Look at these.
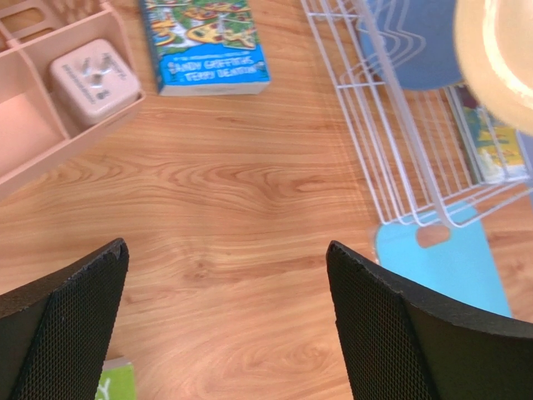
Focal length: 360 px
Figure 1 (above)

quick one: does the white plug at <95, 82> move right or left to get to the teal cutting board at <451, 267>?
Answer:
right
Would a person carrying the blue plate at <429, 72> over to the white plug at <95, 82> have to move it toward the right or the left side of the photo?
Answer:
left
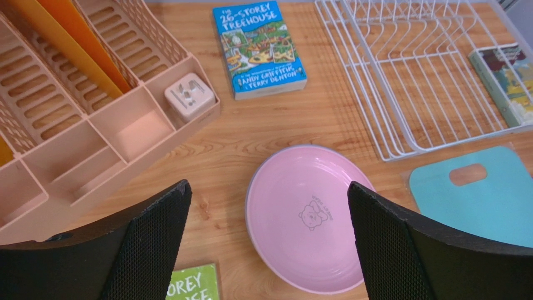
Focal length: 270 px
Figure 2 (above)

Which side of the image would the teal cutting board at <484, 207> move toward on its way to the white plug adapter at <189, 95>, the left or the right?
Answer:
left
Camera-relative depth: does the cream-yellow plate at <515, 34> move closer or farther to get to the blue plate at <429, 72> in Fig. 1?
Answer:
farther
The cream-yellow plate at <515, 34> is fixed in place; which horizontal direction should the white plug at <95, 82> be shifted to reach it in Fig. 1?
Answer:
right
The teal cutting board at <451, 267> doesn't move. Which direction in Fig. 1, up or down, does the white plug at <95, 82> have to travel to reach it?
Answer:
down
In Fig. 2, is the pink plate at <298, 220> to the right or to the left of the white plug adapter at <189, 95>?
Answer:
right
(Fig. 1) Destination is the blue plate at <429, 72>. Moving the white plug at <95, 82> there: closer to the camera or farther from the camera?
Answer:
farther
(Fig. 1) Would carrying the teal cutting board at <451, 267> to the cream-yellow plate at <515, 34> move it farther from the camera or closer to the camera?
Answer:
closer
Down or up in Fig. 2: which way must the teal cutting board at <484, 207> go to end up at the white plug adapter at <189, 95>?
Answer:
up
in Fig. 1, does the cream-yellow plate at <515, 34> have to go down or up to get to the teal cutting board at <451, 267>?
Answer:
down
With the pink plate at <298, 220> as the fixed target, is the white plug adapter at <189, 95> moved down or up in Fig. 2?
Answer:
down
